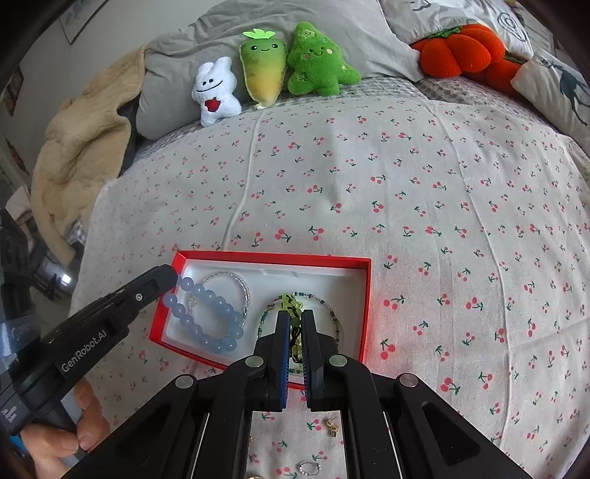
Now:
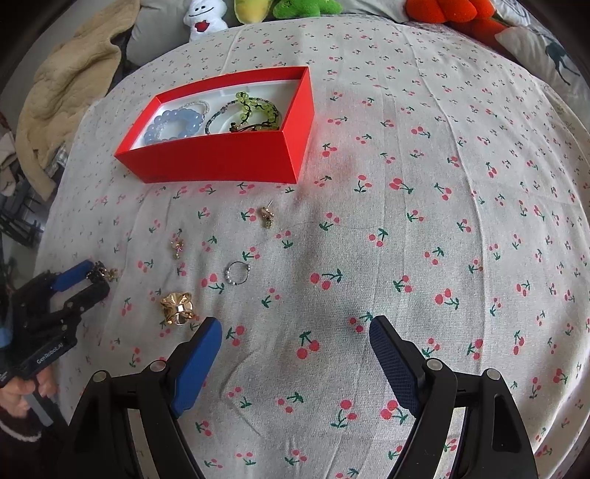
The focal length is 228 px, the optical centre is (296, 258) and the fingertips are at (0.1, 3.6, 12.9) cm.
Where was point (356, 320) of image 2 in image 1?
out of view
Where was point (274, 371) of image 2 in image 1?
out of view
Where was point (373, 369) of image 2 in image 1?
out of view
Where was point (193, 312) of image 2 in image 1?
out of view
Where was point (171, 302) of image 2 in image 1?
out of view
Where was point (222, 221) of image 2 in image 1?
[290, 428]
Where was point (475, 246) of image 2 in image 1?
[500, 423]
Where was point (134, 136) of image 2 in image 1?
[164, 315]
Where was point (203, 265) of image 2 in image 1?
[276, 461]
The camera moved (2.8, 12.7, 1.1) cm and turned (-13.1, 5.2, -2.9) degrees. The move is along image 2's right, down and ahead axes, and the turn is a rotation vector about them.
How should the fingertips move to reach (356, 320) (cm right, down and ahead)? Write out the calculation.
Same point in image 1: out of view, so can't triangulate
Estimated depth ≈ 12.5 cm
Right of the camera ≈ 3.5 cm
Down from the camera ≈ 3.6 cm
Offset = (right, down, depth) - fingertips = (3.5, 3.6, 12.5) - (0.1, 3.6, 12.9) = (3.4, 0.0, -0.4) cm
Is that point where the fingertips would close? maybe
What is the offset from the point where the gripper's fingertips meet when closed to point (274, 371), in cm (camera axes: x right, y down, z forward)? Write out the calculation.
Same point in image 1: out of view, so can't triangulate
Estimated depth ≈ 11.7 cm
Right of the camera ≈ -1.3 cm
Down from the camera ≈ 6.3 cm
Offset = (right, down, depth) - fingertips = (-1.3, 6.3, 11.7) - (0.1, 3.6, 12.9) = (-1.4, 2.7, -1.2) cm
Is that point where the fingertips would close? no
